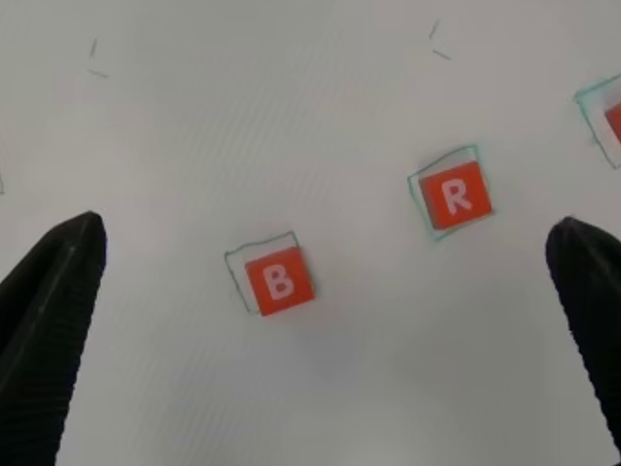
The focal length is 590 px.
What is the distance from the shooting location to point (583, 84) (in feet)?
1.12

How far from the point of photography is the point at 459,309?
0.34m

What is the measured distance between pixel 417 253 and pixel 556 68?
0.422 ft

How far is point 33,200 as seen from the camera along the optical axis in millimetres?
307

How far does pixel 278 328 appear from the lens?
1.060 feet

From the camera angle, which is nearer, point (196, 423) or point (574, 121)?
point (196, 423)

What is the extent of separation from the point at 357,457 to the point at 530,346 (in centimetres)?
11.7

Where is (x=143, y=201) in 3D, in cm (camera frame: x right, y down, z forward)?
(-9.0, -1.7, 31.3)

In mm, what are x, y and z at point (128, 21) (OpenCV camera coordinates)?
(-97, -112, 311)

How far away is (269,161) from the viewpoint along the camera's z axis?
0.32m

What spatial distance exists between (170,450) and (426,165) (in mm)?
211

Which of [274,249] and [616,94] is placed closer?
[274,249]

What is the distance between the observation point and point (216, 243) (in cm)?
31.8

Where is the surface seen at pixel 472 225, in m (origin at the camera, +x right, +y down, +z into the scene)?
(0.090, -0.004, 0.335)

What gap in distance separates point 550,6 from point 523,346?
0.624ft

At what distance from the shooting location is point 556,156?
340mm

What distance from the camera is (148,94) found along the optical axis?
0.31 meters

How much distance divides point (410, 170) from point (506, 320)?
10.1 centimetres

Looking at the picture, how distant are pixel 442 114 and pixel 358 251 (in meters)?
0.09

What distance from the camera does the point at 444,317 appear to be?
33.4 cm
